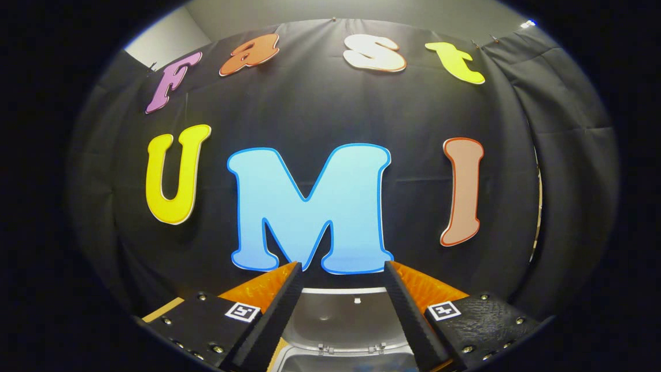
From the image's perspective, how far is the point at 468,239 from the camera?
14.35 inches

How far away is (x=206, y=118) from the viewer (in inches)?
15.13

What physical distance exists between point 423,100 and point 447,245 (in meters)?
0.405

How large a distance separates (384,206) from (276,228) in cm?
21.5

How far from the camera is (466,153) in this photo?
0.349 m

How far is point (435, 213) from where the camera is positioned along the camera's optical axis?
34.9 cm

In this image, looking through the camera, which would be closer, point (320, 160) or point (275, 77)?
point (320, 160)

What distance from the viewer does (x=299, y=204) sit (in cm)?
33.8

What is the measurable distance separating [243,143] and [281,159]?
10.9 centimetres

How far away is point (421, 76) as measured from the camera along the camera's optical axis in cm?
37.8

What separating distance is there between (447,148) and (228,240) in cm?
54.9

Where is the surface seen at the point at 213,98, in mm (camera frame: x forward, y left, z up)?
(395, 341, 284)

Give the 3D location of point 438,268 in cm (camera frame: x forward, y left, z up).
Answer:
(36.4, -26.9, -23.7)

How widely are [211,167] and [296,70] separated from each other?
0.351 m

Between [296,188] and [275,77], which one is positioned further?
[275,77]

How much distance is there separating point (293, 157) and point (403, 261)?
0.342 meters

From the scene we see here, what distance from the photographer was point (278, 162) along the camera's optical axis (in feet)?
1.145

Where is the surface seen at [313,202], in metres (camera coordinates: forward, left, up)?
(0.337, 0.032, -0.035)

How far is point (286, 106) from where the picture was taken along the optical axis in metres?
0.376

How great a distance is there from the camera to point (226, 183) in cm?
36.0
